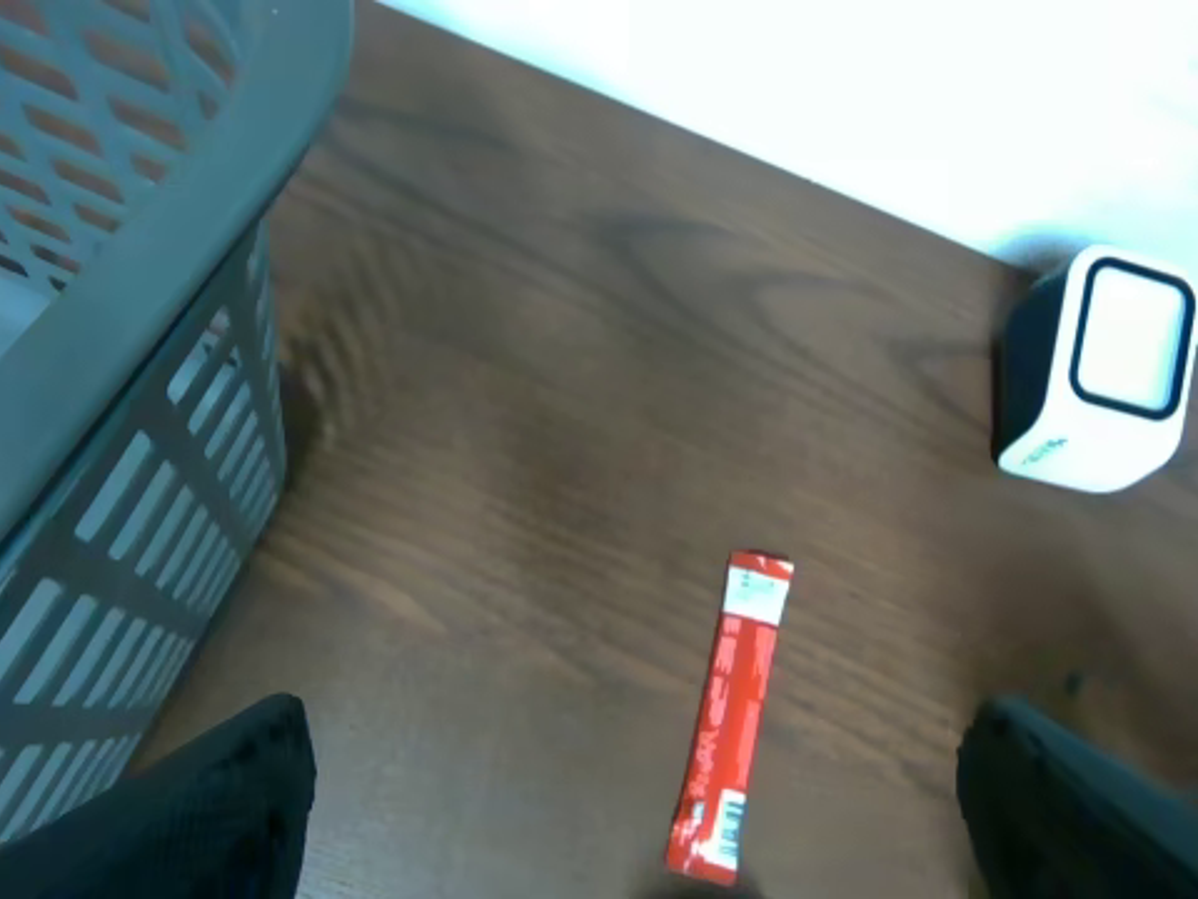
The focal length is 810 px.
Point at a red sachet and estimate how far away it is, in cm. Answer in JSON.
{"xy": [732, 712], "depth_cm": 40.3}
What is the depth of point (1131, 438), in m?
0.45
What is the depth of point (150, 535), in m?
0.23
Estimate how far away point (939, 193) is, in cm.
52.6
